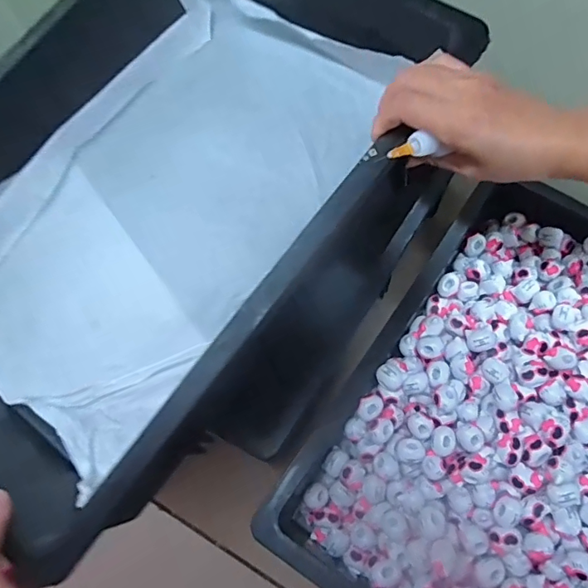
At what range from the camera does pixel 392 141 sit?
1.041 ft

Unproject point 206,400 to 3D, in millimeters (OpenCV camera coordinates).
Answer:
(-69, 88, 410)

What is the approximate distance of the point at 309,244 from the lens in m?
0.32

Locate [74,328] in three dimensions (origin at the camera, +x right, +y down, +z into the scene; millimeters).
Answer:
(-181, 31, 440)

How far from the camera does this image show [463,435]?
0.40 metres

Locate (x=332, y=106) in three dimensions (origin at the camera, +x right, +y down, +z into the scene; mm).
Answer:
(37, -166, 446)

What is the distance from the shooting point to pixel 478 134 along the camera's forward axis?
285 mm

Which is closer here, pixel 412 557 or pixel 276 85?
pixel 412 557

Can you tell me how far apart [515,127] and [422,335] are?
0.22 metres

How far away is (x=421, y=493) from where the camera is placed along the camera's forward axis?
41.1 cm

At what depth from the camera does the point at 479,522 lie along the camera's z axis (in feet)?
1.27

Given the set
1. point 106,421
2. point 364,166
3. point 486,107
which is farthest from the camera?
point 106,421

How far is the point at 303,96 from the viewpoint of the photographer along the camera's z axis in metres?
0.46

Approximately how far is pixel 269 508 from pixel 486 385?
0.22 metres

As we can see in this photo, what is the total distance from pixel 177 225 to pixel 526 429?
355mm

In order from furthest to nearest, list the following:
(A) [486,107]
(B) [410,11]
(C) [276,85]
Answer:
(C) [276,85] → (B) [410,11] → (A) [486,107]

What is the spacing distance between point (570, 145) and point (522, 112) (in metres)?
0.04

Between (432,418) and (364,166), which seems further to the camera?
(432,418)

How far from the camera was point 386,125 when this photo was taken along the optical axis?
314 millimetres

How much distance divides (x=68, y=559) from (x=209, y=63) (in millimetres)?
418

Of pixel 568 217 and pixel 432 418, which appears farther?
pixel 568 217

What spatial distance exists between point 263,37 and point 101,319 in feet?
0.96

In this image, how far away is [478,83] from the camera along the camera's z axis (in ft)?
0.94
